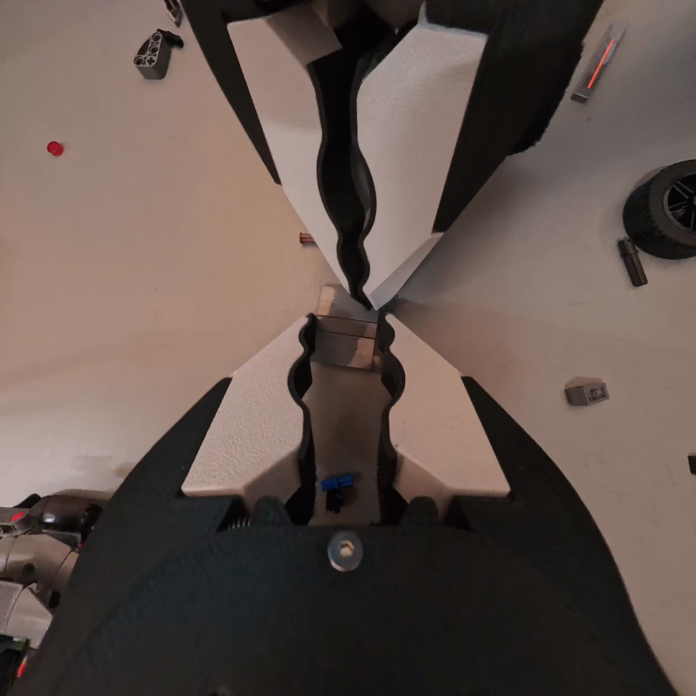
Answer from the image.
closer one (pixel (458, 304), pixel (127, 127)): pixel (458, 304)
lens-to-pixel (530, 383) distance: 5.6 in
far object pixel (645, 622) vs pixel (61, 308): pixel (61, 308)
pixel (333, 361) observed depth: 6.0 in
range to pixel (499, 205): 6.1 in
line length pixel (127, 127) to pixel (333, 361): 7.7 in
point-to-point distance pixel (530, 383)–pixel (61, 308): 10.3 in
